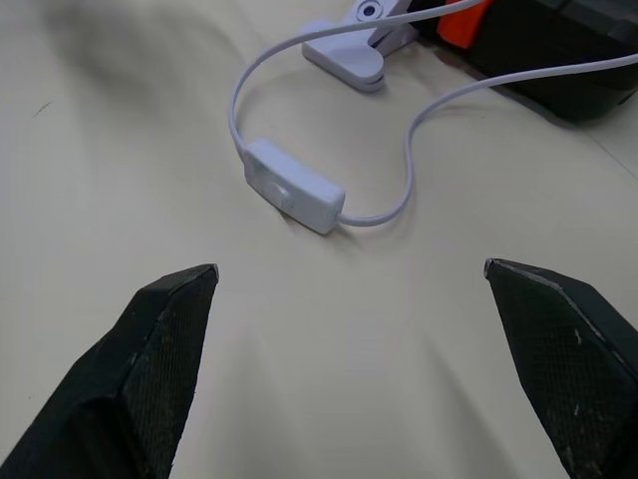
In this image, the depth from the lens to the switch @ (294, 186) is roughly 7.5 in.
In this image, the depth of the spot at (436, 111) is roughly 11.0 in.
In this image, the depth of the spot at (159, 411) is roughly 2.6 in.
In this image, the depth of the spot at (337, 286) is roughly 7.5 in.
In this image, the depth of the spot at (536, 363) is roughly 3.1 in.
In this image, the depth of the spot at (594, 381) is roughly 2.5 in.
